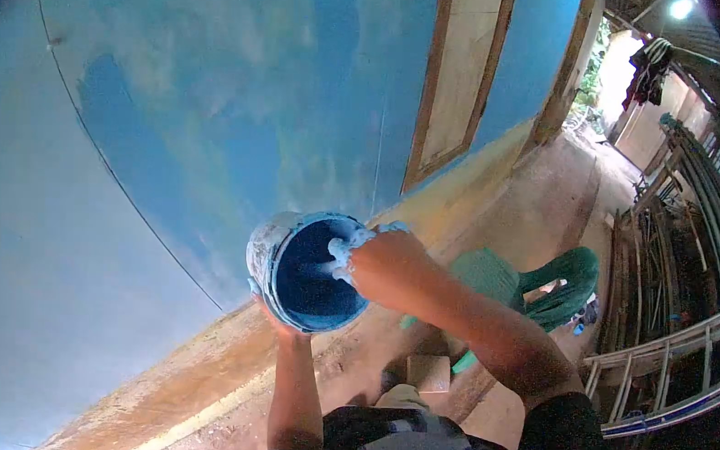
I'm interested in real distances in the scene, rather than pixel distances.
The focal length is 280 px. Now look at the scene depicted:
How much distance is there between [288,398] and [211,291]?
342 millimetres

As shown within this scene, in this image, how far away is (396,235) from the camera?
0.293 meters

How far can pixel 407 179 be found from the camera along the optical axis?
2.971 feet

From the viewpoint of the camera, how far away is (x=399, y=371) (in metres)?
1.316

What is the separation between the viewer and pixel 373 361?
4.442 ft

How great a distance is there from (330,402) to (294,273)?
115.3 centimetres

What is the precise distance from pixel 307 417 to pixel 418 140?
2.466 feet

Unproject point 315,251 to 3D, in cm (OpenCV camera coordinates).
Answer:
(-5.8, 3.5, 36.0)

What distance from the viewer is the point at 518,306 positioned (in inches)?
38.83

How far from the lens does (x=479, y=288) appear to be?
105.9 cm

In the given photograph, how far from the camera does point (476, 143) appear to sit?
1155 mm

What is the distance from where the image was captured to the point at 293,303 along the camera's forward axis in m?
0.363

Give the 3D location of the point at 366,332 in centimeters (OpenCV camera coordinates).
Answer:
(3.9, 59.3, 147.2)

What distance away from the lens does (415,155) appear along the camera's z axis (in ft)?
2.784

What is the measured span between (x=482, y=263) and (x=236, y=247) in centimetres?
98.1

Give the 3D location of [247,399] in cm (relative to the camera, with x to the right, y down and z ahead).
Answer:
(-57.1, 89.0, 114.9)
